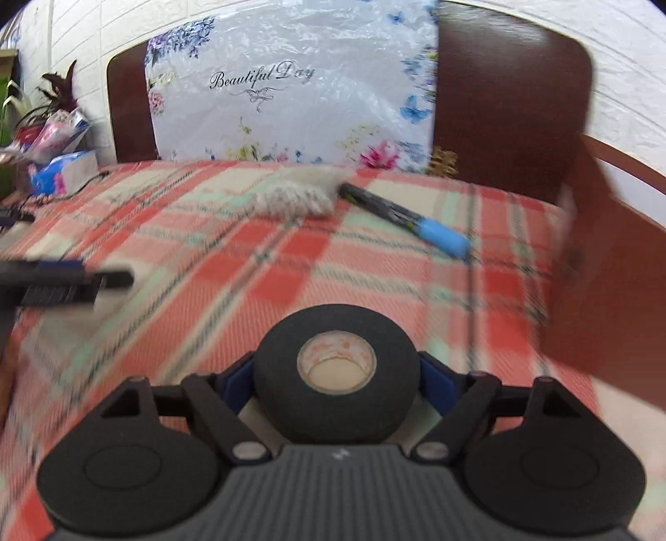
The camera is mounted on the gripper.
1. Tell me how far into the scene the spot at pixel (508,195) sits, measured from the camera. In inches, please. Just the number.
12.3
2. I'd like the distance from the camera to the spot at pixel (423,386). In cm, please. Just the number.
11.7
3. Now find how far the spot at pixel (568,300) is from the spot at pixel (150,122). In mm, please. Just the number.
634
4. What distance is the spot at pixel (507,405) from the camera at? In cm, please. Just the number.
8.1
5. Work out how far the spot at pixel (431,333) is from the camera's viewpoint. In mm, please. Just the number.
171
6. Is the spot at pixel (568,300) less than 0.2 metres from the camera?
Yes
